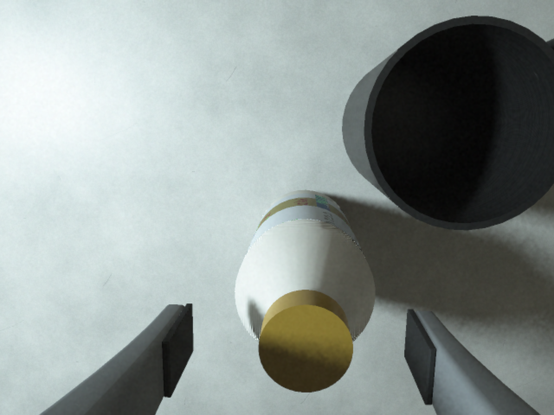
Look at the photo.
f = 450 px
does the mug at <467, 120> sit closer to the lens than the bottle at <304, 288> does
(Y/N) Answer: N
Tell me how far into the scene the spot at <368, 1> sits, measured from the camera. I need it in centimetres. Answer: 26 cm
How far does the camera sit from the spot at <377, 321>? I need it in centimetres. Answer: 30 cm
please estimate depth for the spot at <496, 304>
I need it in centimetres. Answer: 29 cm
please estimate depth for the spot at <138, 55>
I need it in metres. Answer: 0.27 m
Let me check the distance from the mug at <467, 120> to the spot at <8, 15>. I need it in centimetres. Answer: 28 cm
